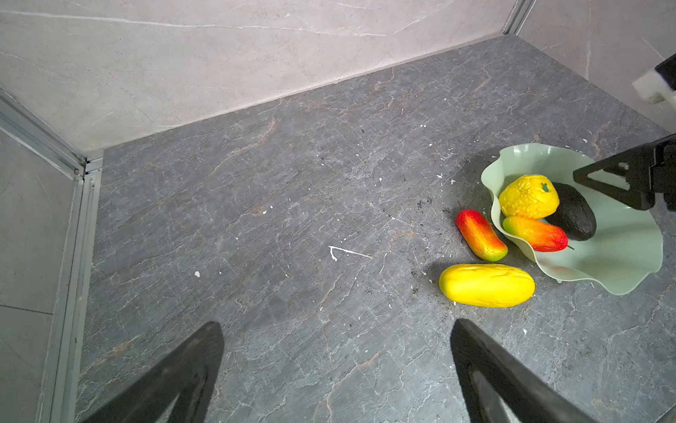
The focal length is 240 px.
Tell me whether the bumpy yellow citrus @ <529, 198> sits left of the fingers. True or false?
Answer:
false
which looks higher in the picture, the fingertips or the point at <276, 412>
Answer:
the fingertips
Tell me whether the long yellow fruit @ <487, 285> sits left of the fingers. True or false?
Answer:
false
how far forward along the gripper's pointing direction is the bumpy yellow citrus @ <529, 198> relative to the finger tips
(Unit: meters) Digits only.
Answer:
0.251
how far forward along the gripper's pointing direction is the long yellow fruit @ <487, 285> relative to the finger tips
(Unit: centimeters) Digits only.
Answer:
16.0
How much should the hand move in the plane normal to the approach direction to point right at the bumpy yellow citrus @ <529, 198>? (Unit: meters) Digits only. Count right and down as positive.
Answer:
[0.288, 0.065]
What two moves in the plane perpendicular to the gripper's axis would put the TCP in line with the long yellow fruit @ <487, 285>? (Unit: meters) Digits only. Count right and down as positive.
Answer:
[0.192, 0.134]
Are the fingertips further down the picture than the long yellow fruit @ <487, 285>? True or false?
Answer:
true
